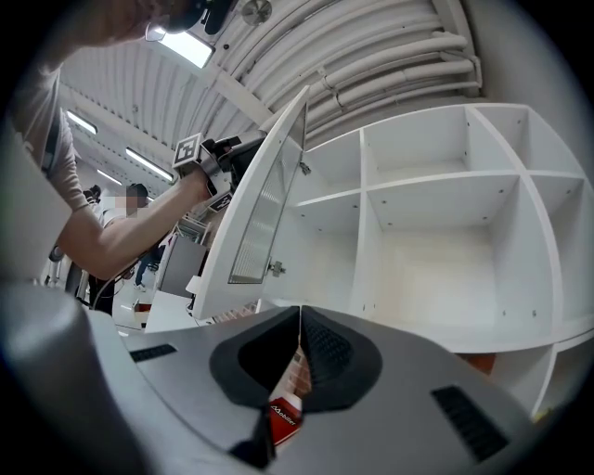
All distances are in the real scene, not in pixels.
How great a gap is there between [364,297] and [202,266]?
2.466 m

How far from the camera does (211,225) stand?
2.689 m

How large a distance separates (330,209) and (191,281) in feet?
5.233

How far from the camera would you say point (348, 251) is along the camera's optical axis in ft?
1.719

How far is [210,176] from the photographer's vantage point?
8.64 inches

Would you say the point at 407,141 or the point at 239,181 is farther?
the point at 407,141

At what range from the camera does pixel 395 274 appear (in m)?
0.398

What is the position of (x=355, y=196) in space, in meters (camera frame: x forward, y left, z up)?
(0.347, -0.149, 0.108)

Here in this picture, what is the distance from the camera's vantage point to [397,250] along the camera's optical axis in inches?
16.48

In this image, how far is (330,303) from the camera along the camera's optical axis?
0.489 metres

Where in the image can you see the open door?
[260, 214]

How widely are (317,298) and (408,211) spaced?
43.9 cm

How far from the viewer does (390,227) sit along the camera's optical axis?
1.430ft

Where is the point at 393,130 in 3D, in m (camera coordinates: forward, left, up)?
(0.376, -0.342, 0.388)

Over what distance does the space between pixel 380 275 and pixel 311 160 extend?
56.9 cm

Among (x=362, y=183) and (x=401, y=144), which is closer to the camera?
(x=362, y=183)

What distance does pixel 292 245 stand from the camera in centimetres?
50.8
